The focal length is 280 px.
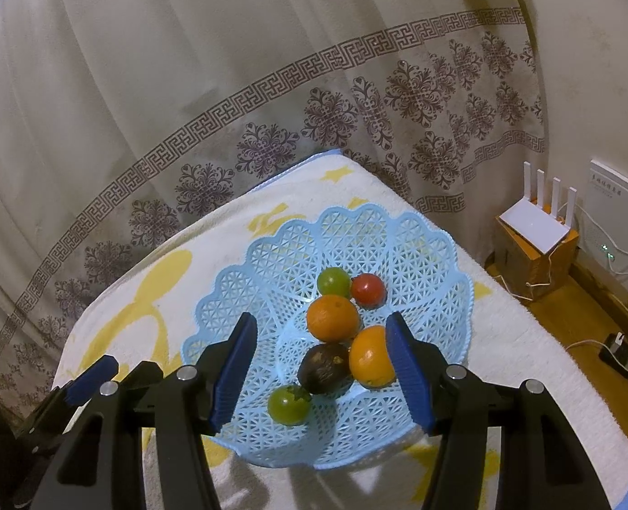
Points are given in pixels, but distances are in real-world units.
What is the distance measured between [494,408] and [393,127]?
1.737ft

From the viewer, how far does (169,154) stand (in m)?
0.486

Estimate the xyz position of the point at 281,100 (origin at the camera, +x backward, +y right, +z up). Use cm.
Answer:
(-49.0, -6.5, 30.5)

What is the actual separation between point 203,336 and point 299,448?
0.125 m

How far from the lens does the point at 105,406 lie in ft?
0.181

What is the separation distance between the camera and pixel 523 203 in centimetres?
74.4

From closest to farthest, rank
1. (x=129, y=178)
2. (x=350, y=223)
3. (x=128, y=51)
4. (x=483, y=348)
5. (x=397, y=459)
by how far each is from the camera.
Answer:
(x=397, y=459), (x=483, y=348), (x=350, y=223), (x=128, y=51), (x=129, y=178)

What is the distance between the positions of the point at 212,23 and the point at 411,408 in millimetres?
609

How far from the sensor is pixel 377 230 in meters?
0.238

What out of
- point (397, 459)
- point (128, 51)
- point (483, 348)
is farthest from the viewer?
point (128, 51)

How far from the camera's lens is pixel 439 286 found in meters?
0.177

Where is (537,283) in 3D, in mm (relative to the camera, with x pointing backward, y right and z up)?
(-671, 708, -95)

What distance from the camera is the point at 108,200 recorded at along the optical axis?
0.489 meters

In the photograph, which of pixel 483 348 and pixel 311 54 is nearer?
pixel 483 348

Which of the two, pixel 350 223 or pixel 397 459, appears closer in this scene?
pixel 397 459

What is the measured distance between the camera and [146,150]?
0.467 metres

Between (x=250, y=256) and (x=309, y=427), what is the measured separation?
0.165 m

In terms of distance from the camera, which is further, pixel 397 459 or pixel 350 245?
pixel 350 245

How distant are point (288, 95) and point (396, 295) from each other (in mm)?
456

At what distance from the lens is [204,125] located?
0.483 meters

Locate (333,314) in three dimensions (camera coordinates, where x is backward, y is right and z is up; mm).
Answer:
(-195, 13, -42)

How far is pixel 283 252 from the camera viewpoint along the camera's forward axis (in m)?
0.271

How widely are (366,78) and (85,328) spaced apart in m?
0.770
